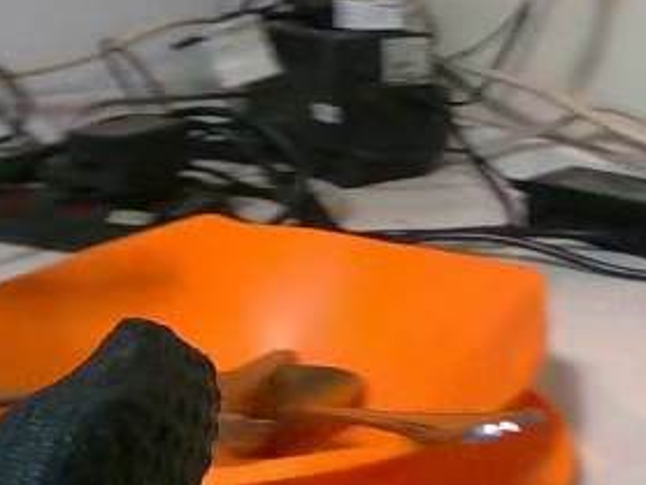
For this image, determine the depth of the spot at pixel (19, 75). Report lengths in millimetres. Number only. 771
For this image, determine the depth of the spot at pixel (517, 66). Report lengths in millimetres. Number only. 687
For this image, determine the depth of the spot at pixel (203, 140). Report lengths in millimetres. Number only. 609
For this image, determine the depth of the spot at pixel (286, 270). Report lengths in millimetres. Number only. 366
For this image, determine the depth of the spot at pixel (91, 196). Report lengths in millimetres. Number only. 565
